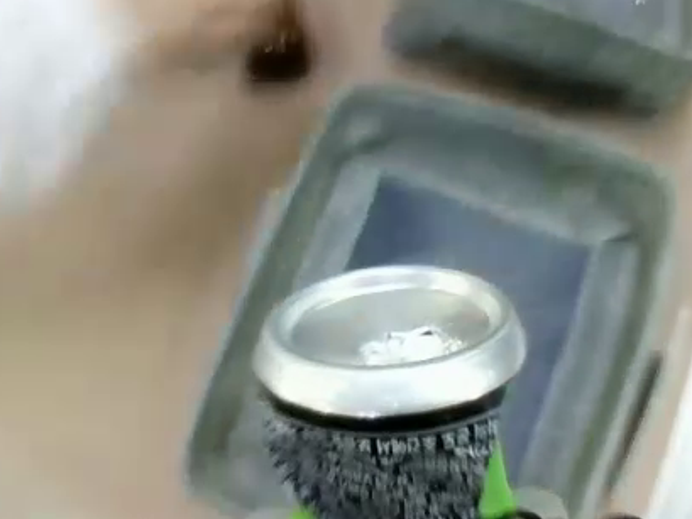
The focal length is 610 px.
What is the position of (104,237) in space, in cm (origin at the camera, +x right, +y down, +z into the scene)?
(-19.3, -2.0, 46.5)

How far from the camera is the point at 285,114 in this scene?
0.465 m

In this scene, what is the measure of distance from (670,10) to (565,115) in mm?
120

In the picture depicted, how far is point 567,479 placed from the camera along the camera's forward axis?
35.4 cm

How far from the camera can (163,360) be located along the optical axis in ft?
1.412

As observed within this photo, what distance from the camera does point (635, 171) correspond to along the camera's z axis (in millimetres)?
342

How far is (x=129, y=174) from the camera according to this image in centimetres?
47.5

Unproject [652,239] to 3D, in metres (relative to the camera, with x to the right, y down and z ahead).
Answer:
(0.193, -0.015, 0.355)

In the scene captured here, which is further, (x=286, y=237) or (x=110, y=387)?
(x=110, y=387)

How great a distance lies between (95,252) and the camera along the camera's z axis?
463 millimetres

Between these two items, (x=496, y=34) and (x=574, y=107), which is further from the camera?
(x=574, y=107)

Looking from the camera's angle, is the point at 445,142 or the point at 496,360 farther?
the point at 445,142

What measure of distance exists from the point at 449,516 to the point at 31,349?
1.457 feet

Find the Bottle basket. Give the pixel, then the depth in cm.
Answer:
[584,178], 38.3 cm

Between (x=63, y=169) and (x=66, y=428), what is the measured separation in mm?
217

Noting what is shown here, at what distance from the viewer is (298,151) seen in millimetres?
454

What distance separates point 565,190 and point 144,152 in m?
0.325

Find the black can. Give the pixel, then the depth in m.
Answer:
[389,337], 0.118 m

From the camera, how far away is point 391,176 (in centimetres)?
42.9
